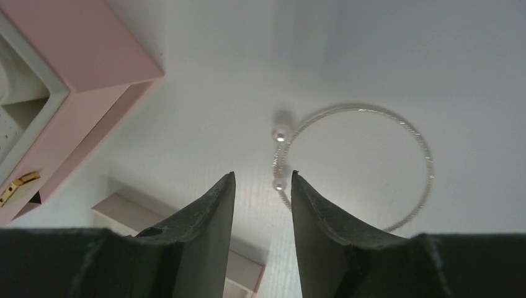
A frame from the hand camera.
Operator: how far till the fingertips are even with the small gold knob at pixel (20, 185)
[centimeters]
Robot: about 1.8 centimeters
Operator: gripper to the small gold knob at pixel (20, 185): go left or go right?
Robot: left
